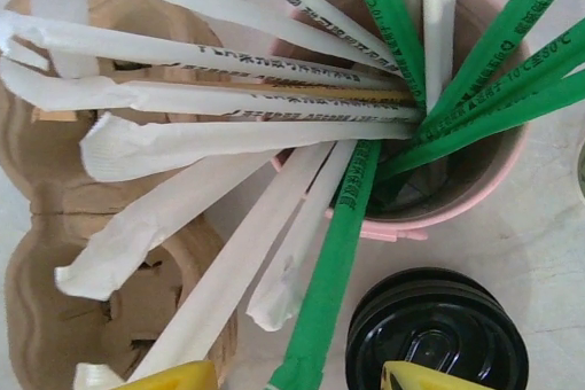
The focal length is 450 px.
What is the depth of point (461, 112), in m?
0.17
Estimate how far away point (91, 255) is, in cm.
9.4
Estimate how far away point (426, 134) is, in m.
0.19
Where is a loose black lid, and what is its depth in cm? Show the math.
Location: (435, 340)
Endpoints: (345, 358), (512, 322)
Size in pixels = √((512 − 345)² + (358 − 322)²) = 171 px
True size ≈ 8.4 cm
Distance = focal length × true size ÷ size in pixels = 450 × 8.4 ÷ 171 = 22.1 cm
